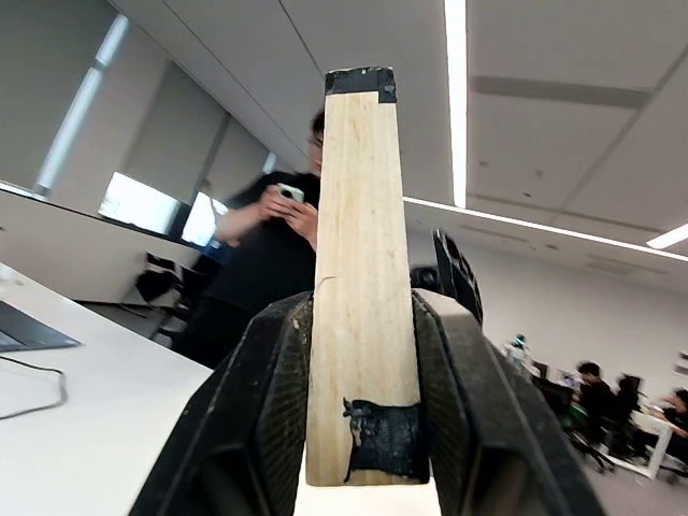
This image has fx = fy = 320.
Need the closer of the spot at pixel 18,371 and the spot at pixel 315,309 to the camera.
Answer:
The spot at pixel 315,309
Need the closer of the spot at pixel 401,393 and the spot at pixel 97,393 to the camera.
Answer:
The spot at pixel 401,393
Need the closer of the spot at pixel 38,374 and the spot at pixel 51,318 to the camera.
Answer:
The spot at pixel 38,374
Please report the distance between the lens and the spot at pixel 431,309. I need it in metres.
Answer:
0.076 m
